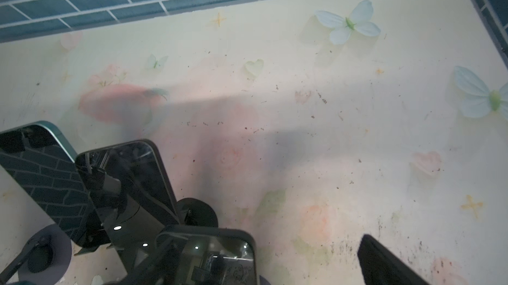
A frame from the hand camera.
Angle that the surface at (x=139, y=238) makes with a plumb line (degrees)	55
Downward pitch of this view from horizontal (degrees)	70
